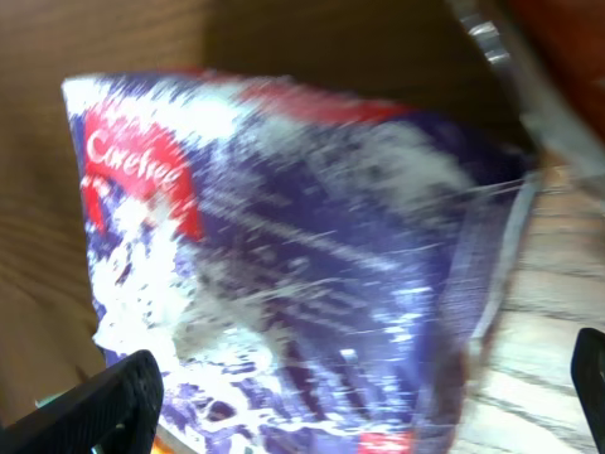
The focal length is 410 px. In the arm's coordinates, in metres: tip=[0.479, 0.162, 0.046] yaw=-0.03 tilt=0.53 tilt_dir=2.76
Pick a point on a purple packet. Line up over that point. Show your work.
Purple packet: at (305, 213)
Going straight down, the gripper lands at: (365, 362)
Error right in the picture: about -0.013 m
Error up in the picture: about 0.037 m
Picture right, in the arm's axes = (cos(yaw), sin(yaw)) = (cos(-0.03), sin(-0.03)) = (1.000, -0.030)
Picture up, in the arm's axes = (-sin(yaw), cos(yaw)) = (0.030, 1.000)
Move = error right * picture right + error up * picture up = -0.013 * (1.000, -0.030) + 0.037 * (0.030, 1.000) = (-0.012, 0.037) m
New position = tip + move = (0.479, 0.162) + (-0.012, 0.037) = (0.467, 0.199) m
Distance to move = sqrt((-0.012)^2 + 0.037^2) = 0.039 m
Lined up before moving (within 0.02 m)? 0.039 >= 0.02, so no
